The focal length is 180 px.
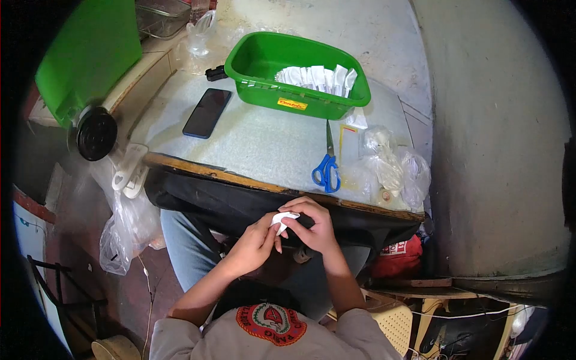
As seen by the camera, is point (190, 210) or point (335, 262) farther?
point (190, 210)

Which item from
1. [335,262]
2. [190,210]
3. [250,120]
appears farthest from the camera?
[190,210]

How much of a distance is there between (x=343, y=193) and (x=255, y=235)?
23.9cm

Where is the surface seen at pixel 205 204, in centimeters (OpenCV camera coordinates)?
(-25.8, 5.6, 47.8)

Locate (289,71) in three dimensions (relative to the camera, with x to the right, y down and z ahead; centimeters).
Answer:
(-1.9, -33.1, 46.5)

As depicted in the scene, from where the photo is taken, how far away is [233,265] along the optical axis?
11.35 inches

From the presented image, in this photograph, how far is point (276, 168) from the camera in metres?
0.419

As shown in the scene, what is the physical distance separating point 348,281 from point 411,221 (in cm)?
27.0

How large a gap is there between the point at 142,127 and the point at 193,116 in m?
0.168

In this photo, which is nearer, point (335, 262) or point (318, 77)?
point (335, 262)

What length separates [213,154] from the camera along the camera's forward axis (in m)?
0.393

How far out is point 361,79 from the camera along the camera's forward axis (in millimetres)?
460

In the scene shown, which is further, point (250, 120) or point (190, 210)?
point (190, 210)

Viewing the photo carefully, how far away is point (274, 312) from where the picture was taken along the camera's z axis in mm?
290

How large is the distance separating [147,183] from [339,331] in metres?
0.656

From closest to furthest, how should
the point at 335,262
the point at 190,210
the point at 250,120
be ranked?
the point at 335,262, the point at 250,120, the point at 190,210

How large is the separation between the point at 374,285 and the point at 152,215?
49.75 inches

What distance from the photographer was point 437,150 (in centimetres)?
82.7

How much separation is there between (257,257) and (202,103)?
0.525 m

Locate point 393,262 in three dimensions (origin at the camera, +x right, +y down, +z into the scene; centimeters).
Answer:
(66.1, 53.0, 104.0)

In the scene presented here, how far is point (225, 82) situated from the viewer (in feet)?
1.584

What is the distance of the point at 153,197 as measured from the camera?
0.440 m

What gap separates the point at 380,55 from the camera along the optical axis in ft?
1.845
